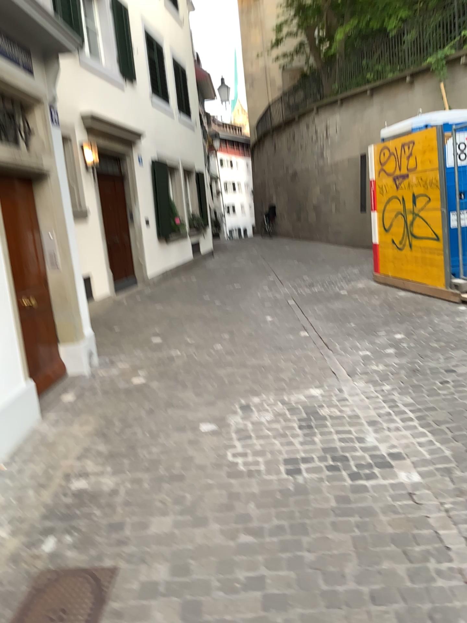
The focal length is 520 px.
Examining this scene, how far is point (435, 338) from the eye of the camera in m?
4.99

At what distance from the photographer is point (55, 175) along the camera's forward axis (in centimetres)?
459

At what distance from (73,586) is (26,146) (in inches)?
132

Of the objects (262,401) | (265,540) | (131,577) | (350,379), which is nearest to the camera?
(131,577)

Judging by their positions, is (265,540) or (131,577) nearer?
(131,577)

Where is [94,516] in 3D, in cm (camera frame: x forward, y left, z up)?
(261, 70, -103)

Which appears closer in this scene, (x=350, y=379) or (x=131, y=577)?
(x=131, y=577)

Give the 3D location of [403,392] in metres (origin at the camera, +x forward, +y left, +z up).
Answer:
(3.86, -1.25, -0.61)

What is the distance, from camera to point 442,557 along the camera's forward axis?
2158mm

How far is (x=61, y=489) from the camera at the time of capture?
113 inches

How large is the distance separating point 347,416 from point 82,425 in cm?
185

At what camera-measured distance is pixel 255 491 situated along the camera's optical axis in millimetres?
2711

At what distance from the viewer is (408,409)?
11.7 feet

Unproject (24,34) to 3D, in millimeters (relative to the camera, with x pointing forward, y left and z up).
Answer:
(4172, 1683, 2207)

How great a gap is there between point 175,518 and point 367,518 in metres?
0.92

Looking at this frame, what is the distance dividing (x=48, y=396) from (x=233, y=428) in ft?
5.51

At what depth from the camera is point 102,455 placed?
3229 millimetres

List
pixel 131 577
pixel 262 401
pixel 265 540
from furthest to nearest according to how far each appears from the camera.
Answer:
1. pixel 262 401
2. pixel 265 540
3. pixel 131 577

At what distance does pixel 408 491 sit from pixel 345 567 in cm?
65

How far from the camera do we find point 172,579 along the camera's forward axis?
213cm

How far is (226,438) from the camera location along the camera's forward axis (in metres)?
3.36

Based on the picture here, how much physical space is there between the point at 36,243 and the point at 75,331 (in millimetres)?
921
